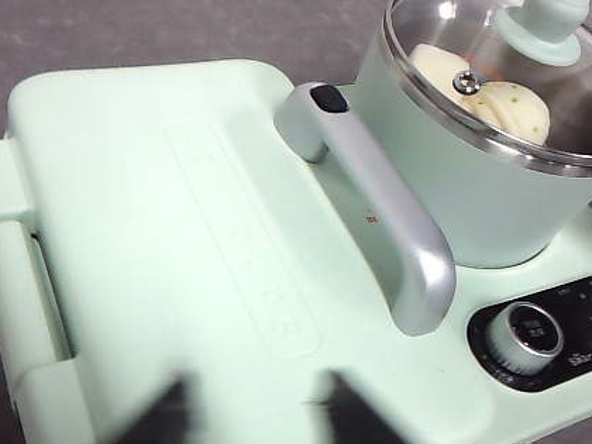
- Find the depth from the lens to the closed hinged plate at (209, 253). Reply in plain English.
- Looking through the camera, the closed hinged plate at (209, 253) is about 289 millimeters away.
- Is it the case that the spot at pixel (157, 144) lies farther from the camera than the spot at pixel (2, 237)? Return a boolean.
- true
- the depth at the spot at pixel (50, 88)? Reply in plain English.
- The spot at pixel (50, 88) is at a depth of 328 millimeters.
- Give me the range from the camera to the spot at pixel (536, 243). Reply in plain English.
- The spot at pixel (536, 243) appears at a camera distance of 373 millimeters.
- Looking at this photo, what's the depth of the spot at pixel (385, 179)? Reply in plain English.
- The spot at pixel (385, 179) has a depth from the camera of 299 millimeters.
